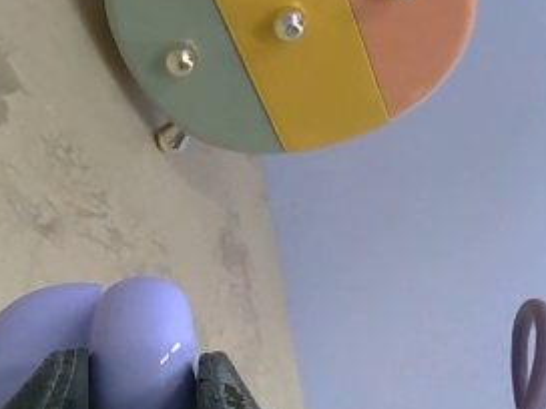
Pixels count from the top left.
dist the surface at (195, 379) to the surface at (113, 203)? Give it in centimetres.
~38.1 cm
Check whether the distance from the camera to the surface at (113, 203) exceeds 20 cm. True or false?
true
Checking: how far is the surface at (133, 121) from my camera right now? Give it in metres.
~0.582 m
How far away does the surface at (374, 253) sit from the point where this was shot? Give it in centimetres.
~87.0 cm
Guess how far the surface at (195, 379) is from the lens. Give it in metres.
~0.143 m
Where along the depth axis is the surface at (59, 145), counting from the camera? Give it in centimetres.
~46.1 cm
